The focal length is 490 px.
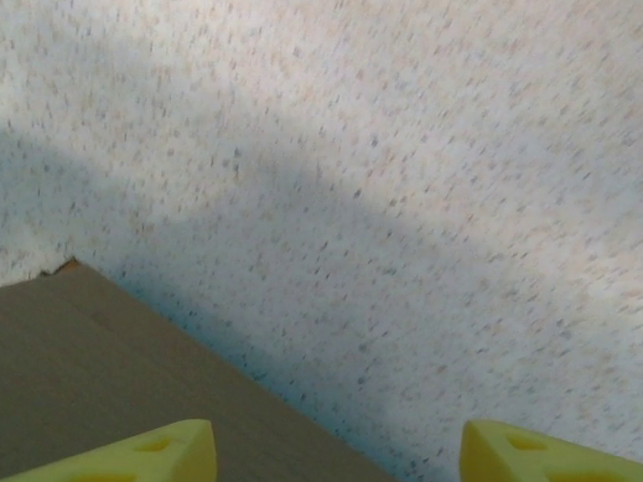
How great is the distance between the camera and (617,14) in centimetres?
28.9

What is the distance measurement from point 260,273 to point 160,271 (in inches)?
2.19

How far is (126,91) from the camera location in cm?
28.7

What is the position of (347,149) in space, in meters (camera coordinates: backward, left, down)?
(-0.279, -0.015, -0.052)

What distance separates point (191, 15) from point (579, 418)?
1.040ft

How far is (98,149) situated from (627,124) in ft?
1.001

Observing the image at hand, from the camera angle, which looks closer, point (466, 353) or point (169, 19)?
point (466, 353)

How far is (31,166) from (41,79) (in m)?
0.053

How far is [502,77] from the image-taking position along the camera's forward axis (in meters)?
0.284

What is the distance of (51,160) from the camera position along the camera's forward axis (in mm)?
281

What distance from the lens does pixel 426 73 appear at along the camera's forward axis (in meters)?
0.286

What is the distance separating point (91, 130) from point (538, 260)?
0.868 ft

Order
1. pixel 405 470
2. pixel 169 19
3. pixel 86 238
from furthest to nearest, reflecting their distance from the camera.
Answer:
1. pixel 169 19
2. pixel 86 238
3. pixel 405 470

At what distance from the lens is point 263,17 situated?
294 millimetres

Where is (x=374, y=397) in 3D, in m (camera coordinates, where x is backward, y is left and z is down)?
(-0.255, -0.028, 0.083)

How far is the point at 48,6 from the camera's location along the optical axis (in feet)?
0.977

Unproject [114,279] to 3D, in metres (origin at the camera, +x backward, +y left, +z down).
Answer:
(-0.269, 0.115, 0.021)

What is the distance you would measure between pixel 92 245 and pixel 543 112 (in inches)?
10.54

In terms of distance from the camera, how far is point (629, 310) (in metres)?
0.260

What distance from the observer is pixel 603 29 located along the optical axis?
0.288 m

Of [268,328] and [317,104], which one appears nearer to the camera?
[268,328]

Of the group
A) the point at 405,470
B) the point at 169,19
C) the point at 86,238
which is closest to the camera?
the point at 405,470

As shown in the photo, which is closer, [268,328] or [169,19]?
[268,328]
